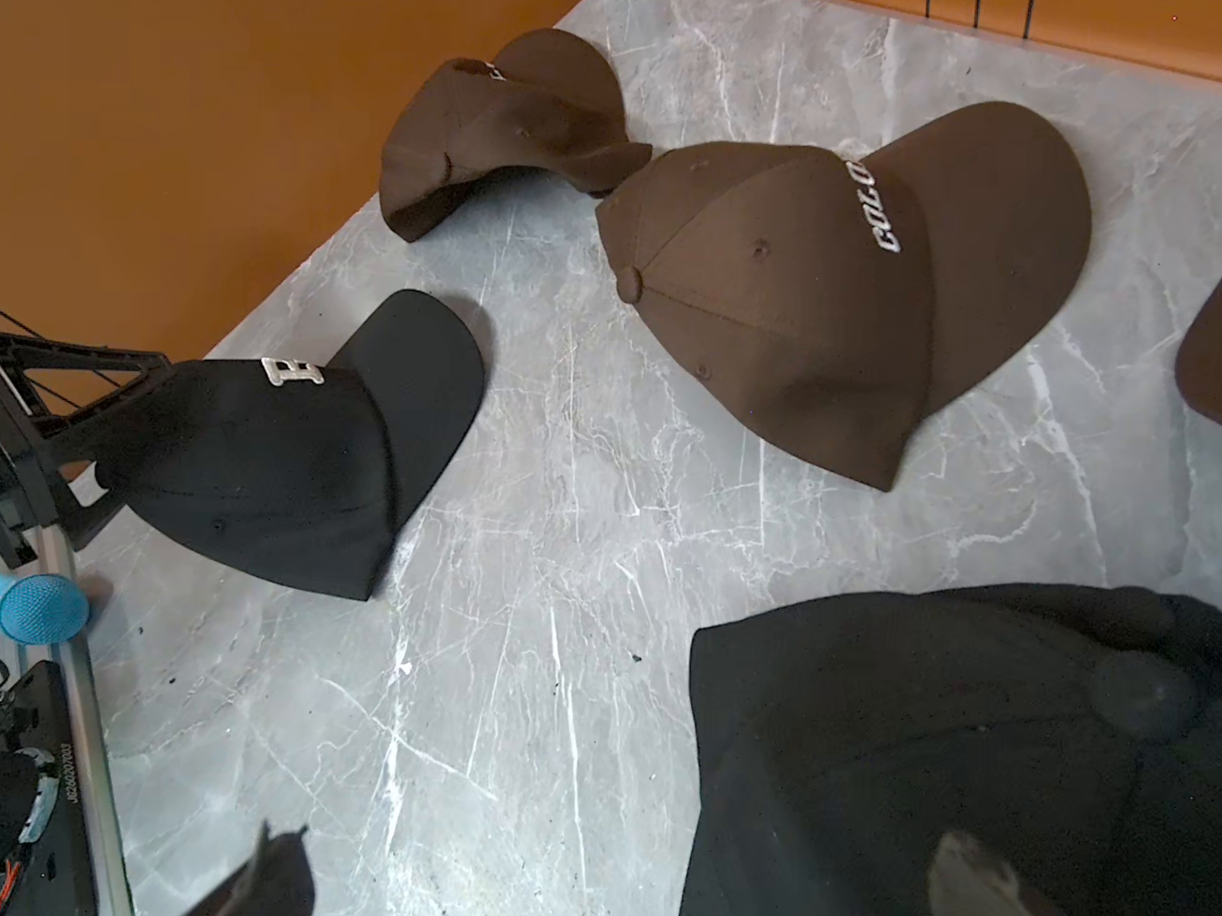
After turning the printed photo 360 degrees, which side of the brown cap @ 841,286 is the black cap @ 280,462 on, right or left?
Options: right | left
left
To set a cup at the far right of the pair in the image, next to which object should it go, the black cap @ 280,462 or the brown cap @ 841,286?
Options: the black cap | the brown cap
the brown cap
